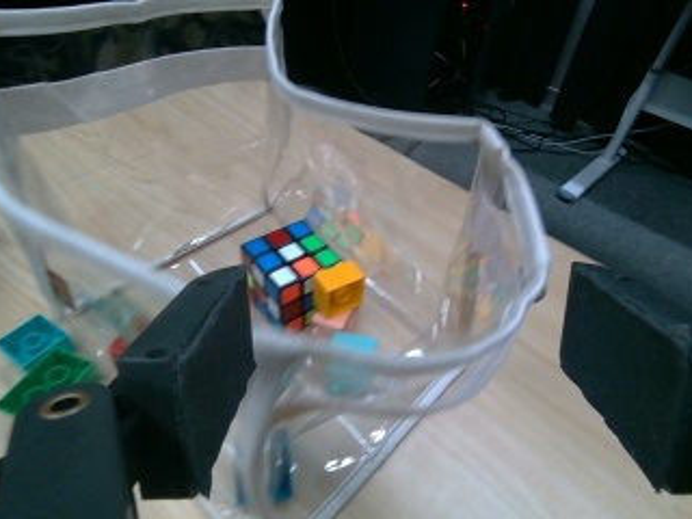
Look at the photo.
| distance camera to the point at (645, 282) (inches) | 55 |
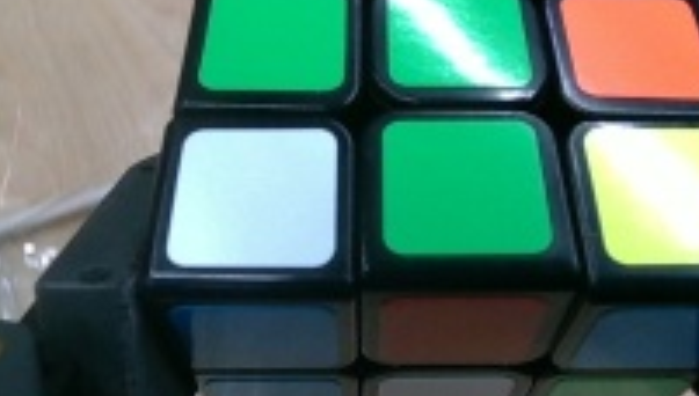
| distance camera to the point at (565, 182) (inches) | 3 |
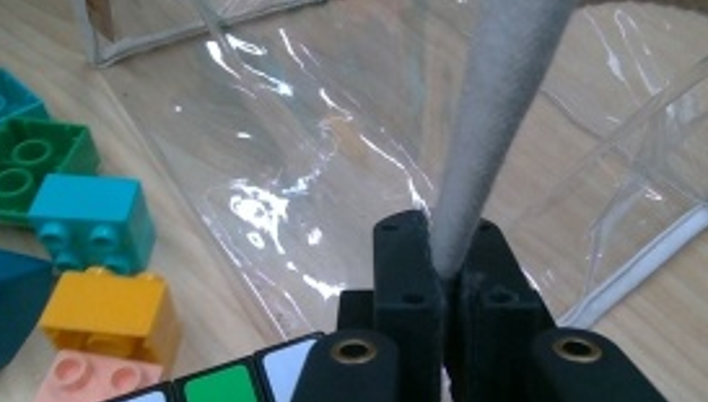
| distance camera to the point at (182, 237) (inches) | 9 |
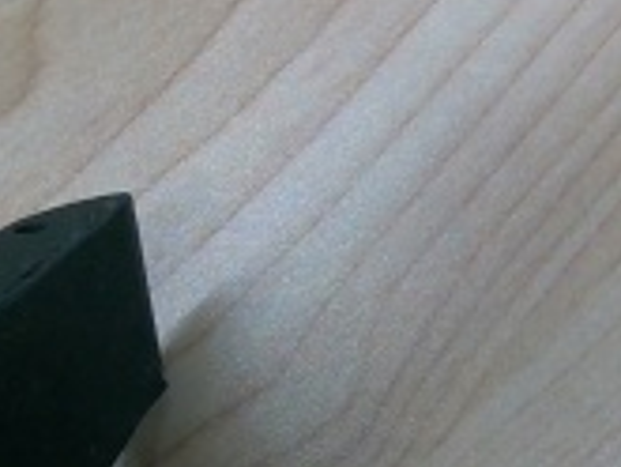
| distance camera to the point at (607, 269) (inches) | 4 |
